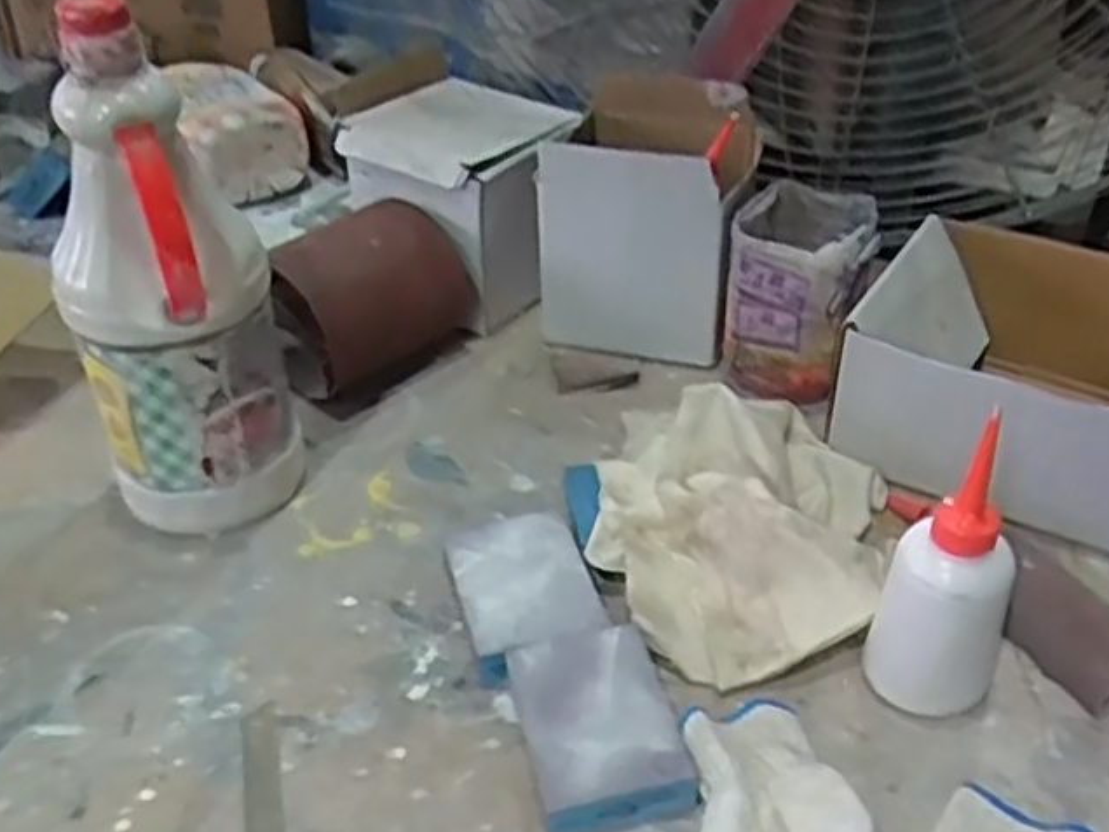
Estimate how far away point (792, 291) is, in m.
0.738
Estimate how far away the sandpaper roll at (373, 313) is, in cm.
78.0
